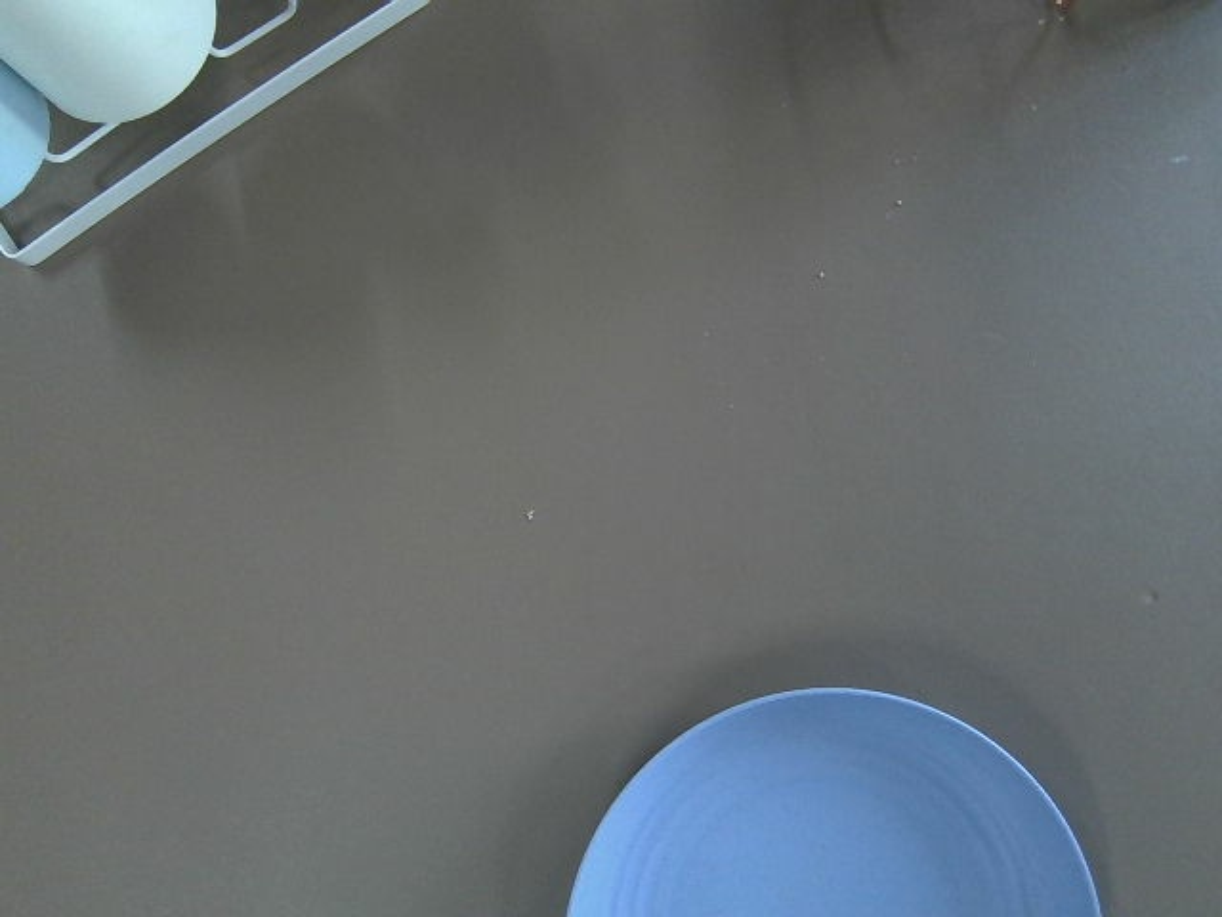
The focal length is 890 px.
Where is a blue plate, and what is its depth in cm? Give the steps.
Pixel: (841, 812)
Edge pixels: (613, 802), (1054, 802)
Size in pixels = 1054 - 613 = 441 px
Real size ~ 18.4 cm
Distance = focal length * real size / size in pixels = 890 * 18.4 / 441 = 37.1 cm
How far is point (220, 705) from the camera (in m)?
0.398
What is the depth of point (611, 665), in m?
0.399
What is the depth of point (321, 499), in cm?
40.2
